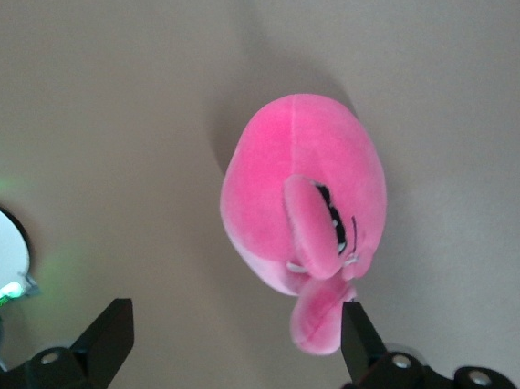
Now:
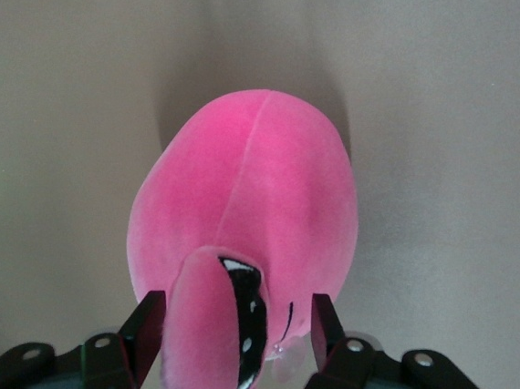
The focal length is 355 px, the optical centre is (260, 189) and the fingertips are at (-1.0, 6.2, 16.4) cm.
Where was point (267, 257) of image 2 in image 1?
[331, 185]
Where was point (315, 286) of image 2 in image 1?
[365, 204]
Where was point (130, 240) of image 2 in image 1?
[230, 214]
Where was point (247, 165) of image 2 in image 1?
[297, 137]
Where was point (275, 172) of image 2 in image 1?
[316, 136]
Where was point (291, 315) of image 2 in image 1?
[355, 226]
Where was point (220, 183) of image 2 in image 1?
[283, 152]
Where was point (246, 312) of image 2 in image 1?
[329, 205]
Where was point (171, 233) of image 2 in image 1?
[261, 191]
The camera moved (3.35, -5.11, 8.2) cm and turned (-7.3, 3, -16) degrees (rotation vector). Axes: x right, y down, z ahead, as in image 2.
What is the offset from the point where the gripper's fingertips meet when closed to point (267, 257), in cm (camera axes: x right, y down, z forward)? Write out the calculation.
Match in image 1: (331, 185)
Lens distortion: small
With the camera's turn undone = (331, 185) rotated by (7.3, -3, 16) degrees = (317, 157)
Disparity in y = 157 - 257 = -100 px
Pixels from centre = 157 - 189 = -32 px
Depth = (focal length * move down - pixels from centre * move ahead) / disparity = (355 * (-5.11) - (-32) * 8.2) / (-100) = (-1814.05 - (-262.4)) / (-100) = -1551.65 / (-100) = 15.5 cm
Right of the camera = (x - centre x) * depth / focal length = (267 - 260) * 15.5 / 355 = 0.3 cm
Down from the camera = (y - centre y) * depth / focal length = (257 - 189) * 15.5 / 355 = 3.0 cm
From the fingertips = (right, down, depth) - fingertips = (0.3, 3.0, 15.5) - (-1.0, 6.2, 16.4) = (1.3, -3.2, -0.9) cm
Between the fingers? no
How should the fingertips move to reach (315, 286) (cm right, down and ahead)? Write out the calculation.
Match in image 1: (365, 204)
Lens distortion: small
With the camera's turn undone = (365, 204) rotated by (7.3, -3, 16) degrees = (343, 185)
Disparity in y = 185 - 286 = -101 px
Pixels from centre = 185 - 189 = -4 px
Depth = (focal length * move down - pixels from centre * move ahead) / disparity = (355 * (-5.11) - (-4) * 8.2) / (-101) = (-1814.05 - (-32.8)) / (-101) = -1781.25 / (-101) = 17.6 cm
Right of the camera = (x - centre x) * depth / focal length = (315 - 260) * 17.6 / 355 = 2.7 cm
Down from the camera = (y - centre y) * depth / focal length = (286 - 189) * 17.6 / 355 = 4.8 cm
From the fingertips = (right, down, depth) - fingertips = (2.7, 4.8, 17.6) - (-1.0, 6.2, 16.4) = (3.7, -1.4, 1.2) cm
Between the fingers? maybe
